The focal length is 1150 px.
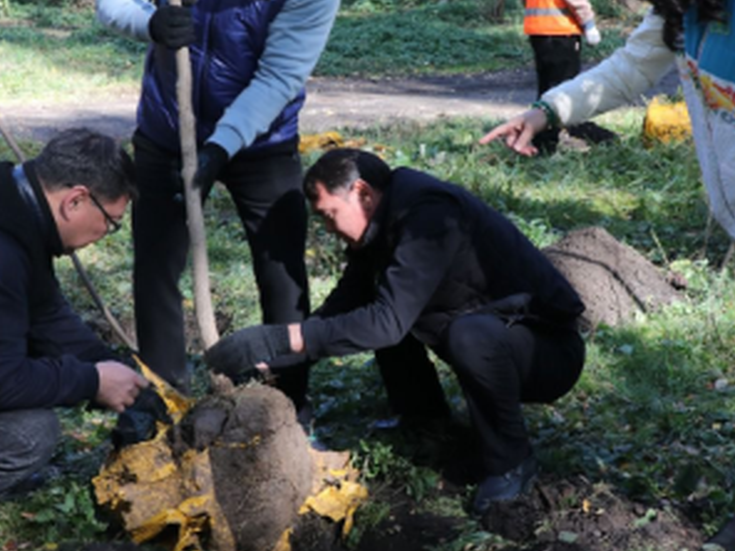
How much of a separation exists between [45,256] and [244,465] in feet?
2.71

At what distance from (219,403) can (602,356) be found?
6.54 ft

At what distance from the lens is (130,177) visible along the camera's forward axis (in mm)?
3182

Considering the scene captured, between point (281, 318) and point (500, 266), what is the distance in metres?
0.87

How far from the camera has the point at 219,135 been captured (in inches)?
145

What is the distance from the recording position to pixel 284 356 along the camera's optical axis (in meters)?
3.44

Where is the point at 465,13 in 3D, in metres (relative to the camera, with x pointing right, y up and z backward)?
(1.54, 4.12, -17.99)

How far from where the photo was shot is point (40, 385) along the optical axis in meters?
3.20

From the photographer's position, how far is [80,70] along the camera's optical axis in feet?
46.6

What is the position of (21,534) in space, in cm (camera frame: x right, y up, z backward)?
(-109, -82, -367)

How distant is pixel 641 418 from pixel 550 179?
3590 mm

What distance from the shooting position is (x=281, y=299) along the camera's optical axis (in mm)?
4107

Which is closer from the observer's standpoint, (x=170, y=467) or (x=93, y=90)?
(x=170, y=467)

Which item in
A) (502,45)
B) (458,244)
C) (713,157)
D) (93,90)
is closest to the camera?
(713,157)

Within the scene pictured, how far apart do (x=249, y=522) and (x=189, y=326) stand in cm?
205

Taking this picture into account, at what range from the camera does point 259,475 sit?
3394 mm

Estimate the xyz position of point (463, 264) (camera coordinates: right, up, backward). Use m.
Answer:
(0.31, 0.04, -3.67)

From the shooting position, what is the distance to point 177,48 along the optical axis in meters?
3.46

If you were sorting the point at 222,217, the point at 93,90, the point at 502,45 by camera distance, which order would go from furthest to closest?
the point at 502,45 → the point at 93,90 → the point at 222,217

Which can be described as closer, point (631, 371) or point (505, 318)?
point (505, 318)

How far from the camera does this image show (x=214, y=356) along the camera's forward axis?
345 cm

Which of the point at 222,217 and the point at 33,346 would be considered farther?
the point at 222,217

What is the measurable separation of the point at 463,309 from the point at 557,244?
6.93 feet
